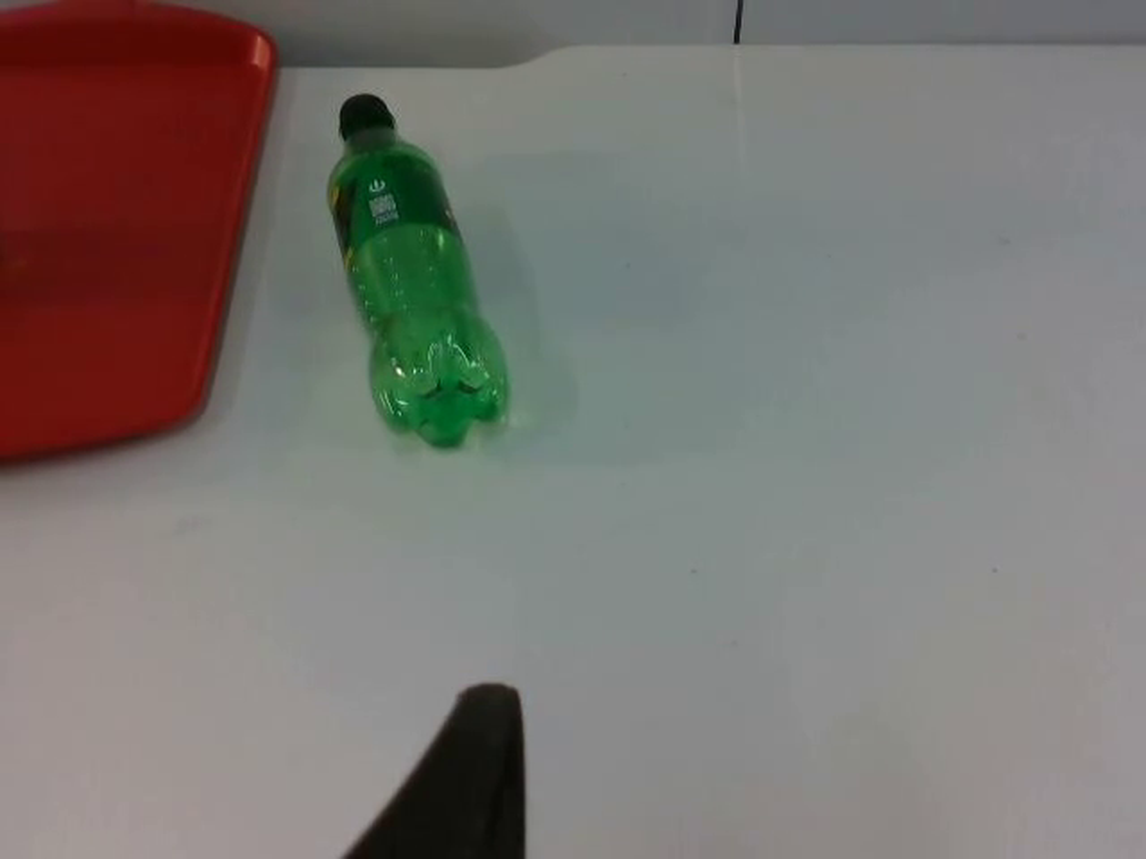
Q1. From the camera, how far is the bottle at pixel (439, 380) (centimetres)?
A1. 47.6 cm

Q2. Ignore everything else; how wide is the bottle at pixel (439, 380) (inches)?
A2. 2.2 in

